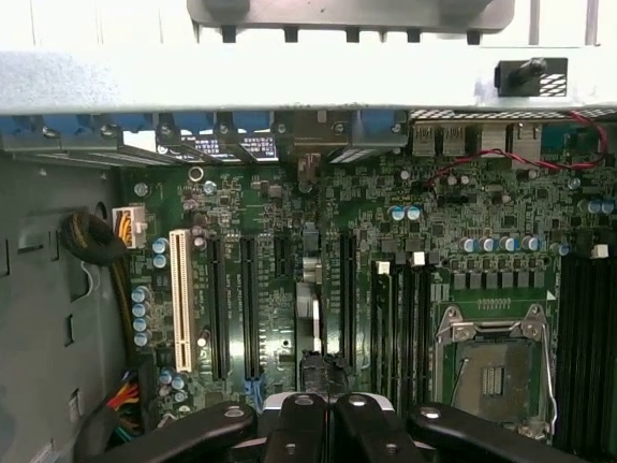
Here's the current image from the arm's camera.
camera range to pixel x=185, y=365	25.5 cm
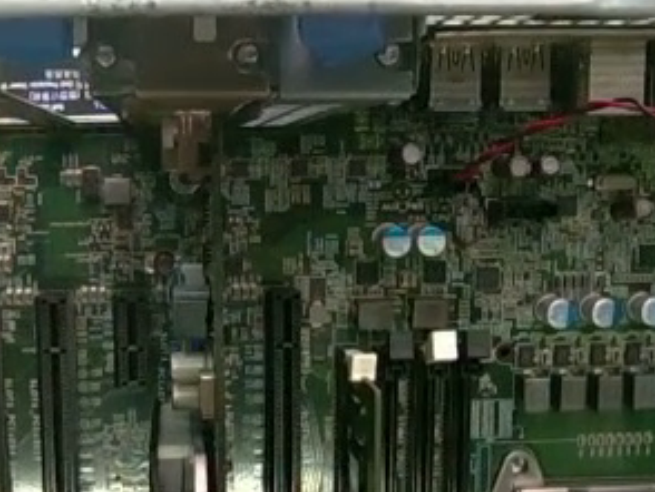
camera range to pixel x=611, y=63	22.2 cm
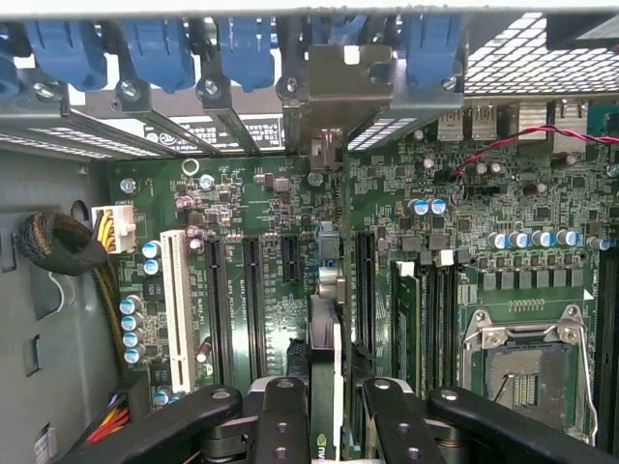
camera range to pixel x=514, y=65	13.2 cm
